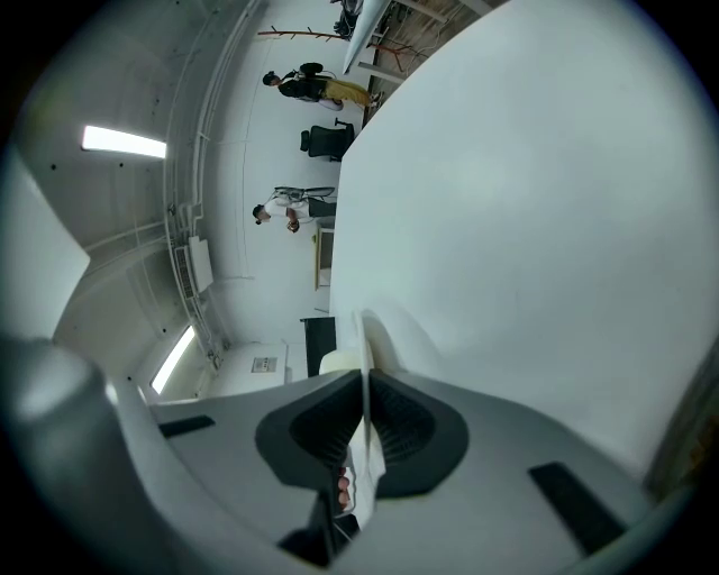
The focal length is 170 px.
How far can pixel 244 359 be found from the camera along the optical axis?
3153 millimetres

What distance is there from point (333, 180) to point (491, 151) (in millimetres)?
3261

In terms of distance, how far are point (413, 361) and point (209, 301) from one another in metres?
4.21

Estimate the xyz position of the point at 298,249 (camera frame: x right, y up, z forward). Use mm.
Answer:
(-1257, 703, 3027)

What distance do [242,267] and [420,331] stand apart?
370.1 centimetres

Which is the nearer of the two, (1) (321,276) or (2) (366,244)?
(2) (366,244)

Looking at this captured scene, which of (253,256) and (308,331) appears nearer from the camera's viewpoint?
(308,331)

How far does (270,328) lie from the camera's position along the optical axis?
3.57 meters

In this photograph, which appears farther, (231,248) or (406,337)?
(231,248)

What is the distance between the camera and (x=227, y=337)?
10.851 feet

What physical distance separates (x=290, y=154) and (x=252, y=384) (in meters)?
4.29

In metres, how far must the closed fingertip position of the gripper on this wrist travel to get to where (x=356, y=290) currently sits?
0.10

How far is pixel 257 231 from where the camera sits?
8.811 ft

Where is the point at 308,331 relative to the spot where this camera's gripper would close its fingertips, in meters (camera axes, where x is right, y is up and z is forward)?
(-0.117, -0.045, 0.248)

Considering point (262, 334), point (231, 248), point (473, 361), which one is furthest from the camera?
point (262, 334)

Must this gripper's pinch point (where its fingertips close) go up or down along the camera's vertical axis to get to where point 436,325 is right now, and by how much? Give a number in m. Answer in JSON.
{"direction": "up", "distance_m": 0.037}

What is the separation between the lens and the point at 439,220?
0.218 feet

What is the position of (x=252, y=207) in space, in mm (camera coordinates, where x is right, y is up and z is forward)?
(-1973, 1401, 2484)

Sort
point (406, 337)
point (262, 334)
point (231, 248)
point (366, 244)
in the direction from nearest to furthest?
point (406, 337)
point (366, 244)
point (231, 248)
point (262, 334)

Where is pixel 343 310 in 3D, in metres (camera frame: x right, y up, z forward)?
(-0.036, -0.039, 0.278)

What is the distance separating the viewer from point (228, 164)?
2.04 m

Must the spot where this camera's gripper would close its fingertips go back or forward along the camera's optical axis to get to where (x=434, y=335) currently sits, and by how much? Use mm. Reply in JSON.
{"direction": "back", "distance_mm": 36}

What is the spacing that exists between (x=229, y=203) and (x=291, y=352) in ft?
11.00

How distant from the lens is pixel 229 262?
273.5cm

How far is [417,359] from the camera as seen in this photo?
83 mm

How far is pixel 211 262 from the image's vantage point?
2.62m

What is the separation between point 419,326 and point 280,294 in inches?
145.11
